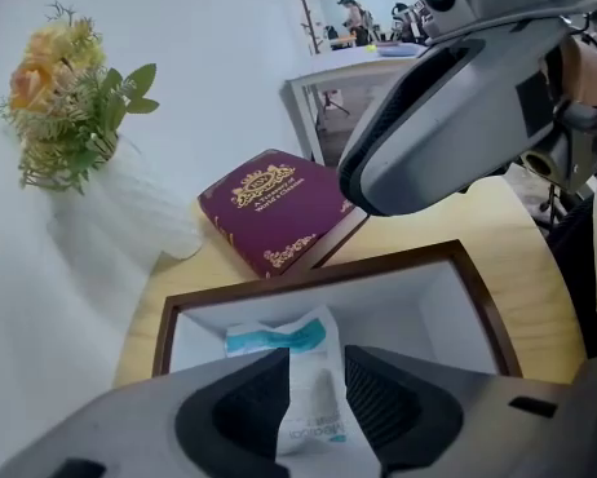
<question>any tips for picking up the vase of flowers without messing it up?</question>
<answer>grip the white vase gently around its body and keep it upright, staying clear of the flowers and leaves.</answer>
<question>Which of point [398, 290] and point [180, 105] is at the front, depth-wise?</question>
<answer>point [398, 290]</answer>
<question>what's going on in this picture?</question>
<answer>a gripper reaches over a brown-rimmed box with a white and teal packet in it, on a wooden table with a maroon book and a vase of flowers, while another robot arm or gripper hangs in at the upper right.</answer>
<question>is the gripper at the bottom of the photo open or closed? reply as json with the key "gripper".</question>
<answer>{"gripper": "open"}</answer>
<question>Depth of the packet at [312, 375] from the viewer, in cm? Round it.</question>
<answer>12</answer>
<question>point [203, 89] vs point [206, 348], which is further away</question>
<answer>point [203, 89]</answer>
